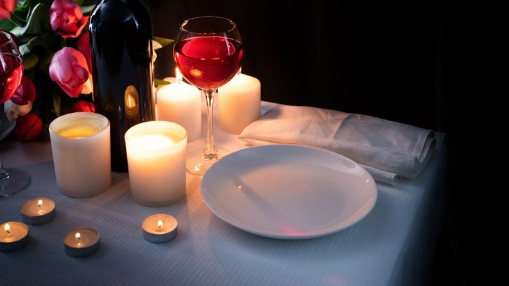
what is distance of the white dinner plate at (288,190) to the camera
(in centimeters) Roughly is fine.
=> Roughly 101 centimeters
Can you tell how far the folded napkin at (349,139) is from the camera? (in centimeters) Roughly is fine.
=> Roughly 110 centimeters
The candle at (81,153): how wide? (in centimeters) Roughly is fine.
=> Roughly 7 centimeters
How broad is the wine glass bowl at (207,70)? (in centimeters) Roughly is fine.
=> Roughly 7 centimeters
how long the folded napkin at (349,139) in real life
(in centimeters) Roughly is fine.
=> Roughly 24 centimeters
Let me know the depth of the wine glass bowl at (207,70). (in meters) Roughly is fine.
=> Roughly 1.02 meters
